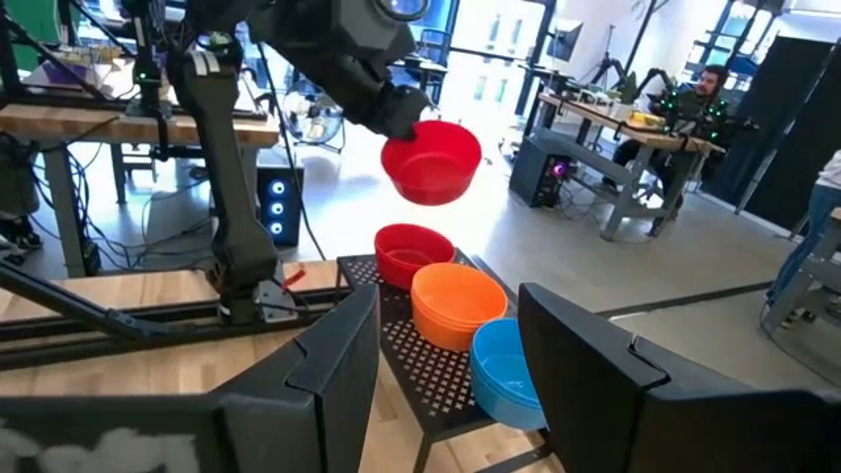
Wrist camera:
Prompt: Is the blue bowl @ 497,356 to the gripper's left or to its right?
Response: Right

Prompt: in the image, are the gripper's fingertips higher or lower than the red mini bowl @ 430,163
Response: Lower

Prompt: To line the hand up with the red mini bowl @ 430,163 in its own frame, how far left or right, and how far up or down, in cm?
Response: Right by 0.2 centimetres / down by 3.7 centimetres

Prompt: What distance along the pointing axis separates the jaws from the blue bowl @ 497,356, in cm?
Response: 31.5 centimetres

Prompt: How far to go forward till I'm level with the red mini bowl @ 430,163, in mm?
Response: 368 millimetres

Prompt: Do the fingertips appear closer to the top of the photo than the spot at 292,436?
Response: Yes

